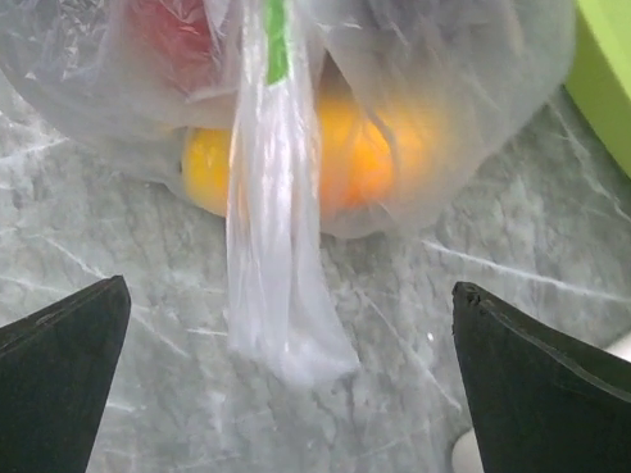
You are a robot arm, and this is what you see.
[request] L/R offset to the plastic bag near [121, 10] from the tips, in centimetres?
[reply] 4.9 centimetres left
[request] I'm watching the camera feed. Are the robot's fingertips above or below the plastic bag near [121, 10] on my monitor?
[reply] Below
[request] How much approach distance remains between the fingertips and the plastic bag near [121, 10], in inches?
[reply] About 2.8 inches
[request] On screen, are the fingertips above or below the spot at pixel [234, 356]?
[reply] Above
